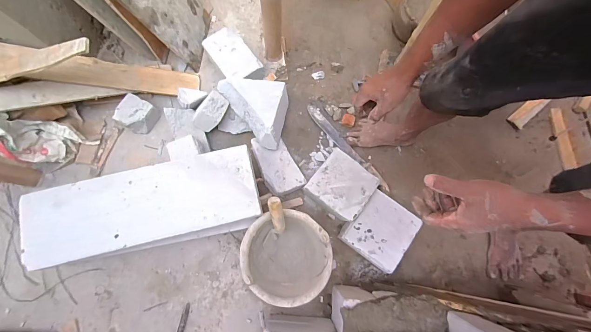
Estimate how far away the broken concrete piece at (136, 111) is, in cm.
101.7
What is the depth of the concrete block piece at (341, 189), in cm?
97.3
